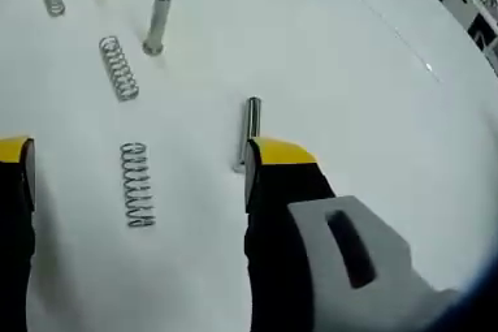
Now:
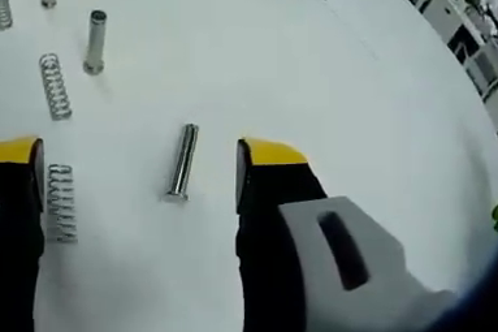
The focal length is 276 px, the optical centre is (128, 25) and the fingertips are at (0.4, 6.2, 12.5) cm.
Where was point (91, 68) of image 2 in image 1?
[151, 49]
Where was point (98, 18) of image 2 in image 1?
out of view
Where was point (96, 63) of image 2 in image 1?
[156, 44]
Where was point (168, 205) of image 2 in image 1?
[237, 176]
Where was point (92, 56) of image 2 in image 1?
[153, 37]
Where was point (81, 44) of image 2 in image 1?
[138, 27]
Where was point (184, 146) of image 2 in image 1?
[249, 118]
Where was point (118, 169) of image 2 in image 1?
[189, 145]
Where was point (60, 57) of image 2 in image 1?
[120, 40]
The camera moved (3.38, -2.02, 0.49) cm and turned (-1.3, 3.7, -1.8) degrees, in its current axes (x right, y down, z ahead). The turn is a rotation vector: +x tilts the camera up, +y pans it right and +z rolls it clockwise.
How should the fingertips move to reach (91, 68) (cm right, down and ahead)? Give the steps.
In image 1: (151, 49)
Lens distortion: small
Corrected for the turn = (151, 49) rotated by (1.3, -3.7, 1.8) degrees = (132, 43)
Shift in x = 132 - 91 = 41 px
Pixels from centre = 132 - 128 = 4 px
Depth = (focal length * move right - pixels from centre * move ahead) / shift = (276 * 3.38 - 4 * 0.49) / 41 = (932.88 - 1.96) / 41 = 930.92 / 41 = 22.7 cm
Right of the camera = (x - centre x) * depth / focal length = (91 - 128) * 22.7 / 276 = -3.0 cm
Down from the camera = (y - centre y) * depth / focal length = (68 - 25) * 22.7 / 276 = 3.5 cm
From the fingertips = (right, down, depth) - fingertips = (-3.0, 3.5, 22.7) - (0.4, 6.2, 12.5) = (-3.4, -2.7, 10.2) cm
Between the fingers? no
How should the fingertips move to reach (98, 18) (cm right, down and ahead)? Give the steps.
In image 1: out of view, so can't triangulate
Depth by eye ≈ 18.8 cm
Right of the camera = (x - centre x) * depth / focal length = (98 - 128) * 18.8 / 276 = -2.0 cm
Down from the camera = (y - centre y) * depth / focal length = (18 - 25) * 18.8 / 276 = -0.5 cm
From the fingertips = (right, down, depth) - fingertips = (-2.0, -0.5, 18.8) - (0.4, 6.2, 12.5) = (-2.4, -6.7, 6.3) cm
Between the fingers? no
